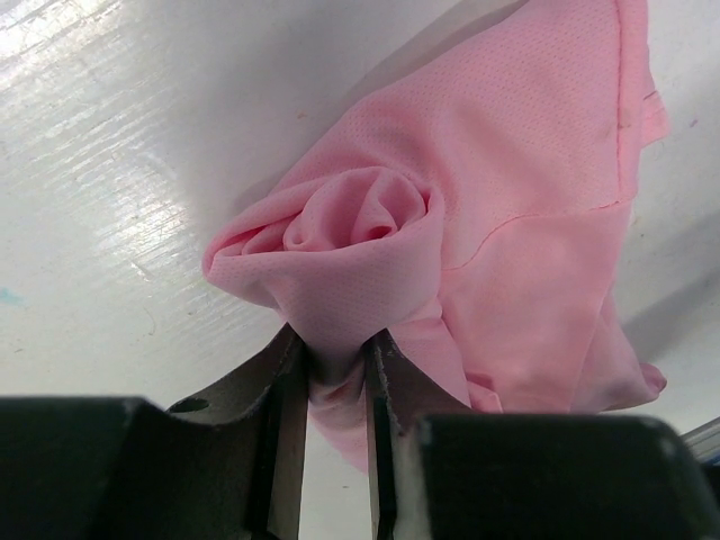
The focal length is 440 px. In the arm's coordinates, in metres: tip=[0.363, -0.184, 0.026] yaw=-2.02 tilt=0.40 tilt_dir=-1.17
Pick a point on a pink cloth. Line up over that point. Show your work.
Pink cloth: pixel (456, 216)
Going straight down, the gripper lands at: (340, 325)
Gap right in the picture ≈ 0.039 m
Gap up in the picture ≈ 0.035 m
Picture right, in the arm's axes = (cos(yaw), sin(yaw)) = (cos(-2.02), sin(-2.02)) = (-0.434, -0.901)
Picture up, in the arm's axes = (-sin(yaw), cos(yaw)) = (0.901, -0.434)
Move = gap right × picture right + gap up × picture up = 0.039 × (-0.434, -0.901) + 0.035 × (0.901, -0.434) = (0.015, -0.050) m
New position = tip + move = (0.363, -0.184) + (0.015, -0.050) = (0.378, -0.234) m
Length of the move = √(0.015² + (-0.050)²) = 0.052 m
Lined up before moving (within 0.02 m)? 0.052 ≥ 0.02, so no
